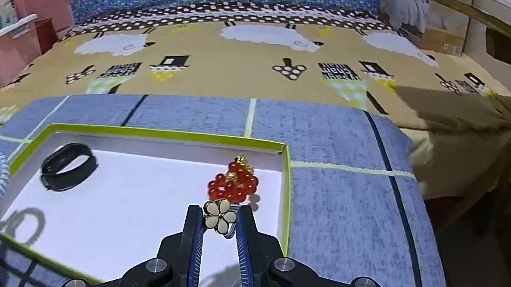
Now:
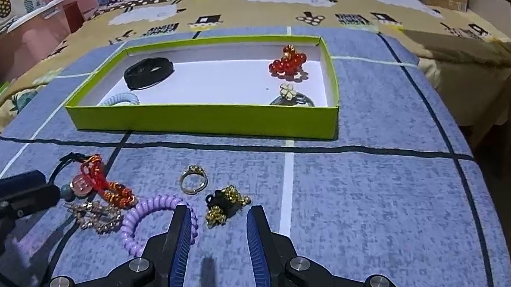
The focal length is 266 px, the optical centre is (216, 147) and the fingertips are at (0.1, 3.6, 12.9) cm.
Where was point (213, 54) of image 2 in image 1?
[147, 149]
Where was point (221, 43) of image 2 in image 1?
[158, 138]
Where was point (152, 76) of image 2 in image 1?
[71, 176]
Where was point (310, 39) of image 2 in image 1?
[271, 145]
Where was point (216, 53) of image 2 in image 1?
[152, 148]
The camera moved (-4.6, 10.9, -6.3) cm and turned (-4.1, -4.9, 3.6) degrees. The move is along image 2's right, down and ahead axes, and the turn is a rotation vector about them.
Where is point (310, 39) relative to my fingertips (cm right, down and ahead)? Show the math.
Match in image 1: (271, 145)
Lens distortion: too large to triangulate
Estimated depth ~ 28.9 cm
Right of the camera ~ 11.3 cm
Down from the camera ~ -13.2 cm
Offset = (right, down, depth) - fingertips = (11.3, -13.2, 28.9) - (0.1, 3.6, 12.9) = (11.2, -16.8, 16.0) cm
If I closed now, would that point be between the fingertips? no
